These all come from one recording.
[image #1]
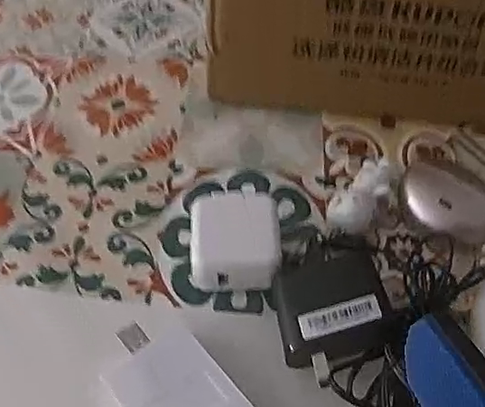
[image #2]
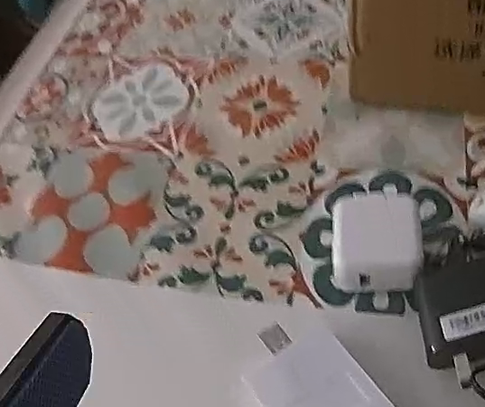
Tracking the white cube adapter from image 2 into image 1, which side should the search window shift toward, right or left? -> Left
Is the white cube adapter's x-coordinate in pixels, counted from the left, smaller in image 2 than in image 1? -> No
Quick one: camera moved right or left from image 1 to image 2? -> Left
